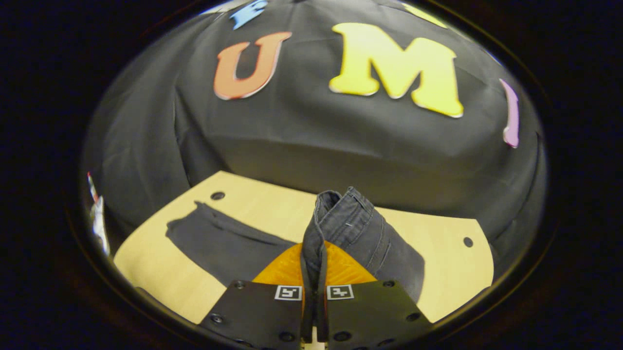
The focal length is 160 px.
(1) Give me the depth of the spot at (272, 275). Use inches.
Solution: The estimated depth of the spot at (272, 275) from the camera is 2.9 in.
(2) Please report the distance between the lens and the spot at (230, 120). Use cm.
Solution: The spot at (230, 120) appears at a camera distance of 50.4 cm.
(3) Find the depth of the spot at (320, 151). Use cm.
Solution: The spot at (320, 151) sits 45.9 cm from the camera.
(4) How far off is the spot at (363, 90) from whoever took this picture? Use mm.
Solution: In camera coordinates, the spot at (363, 90) has a depth of 336 mm.
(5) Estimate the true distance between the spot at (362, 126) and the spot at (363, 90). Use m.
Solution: Taking depth into account, the spot at (362, 126) and the spot at (363, 90) are 0.116 m apart.
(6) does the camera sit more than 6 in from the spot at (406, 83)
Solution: Yes.
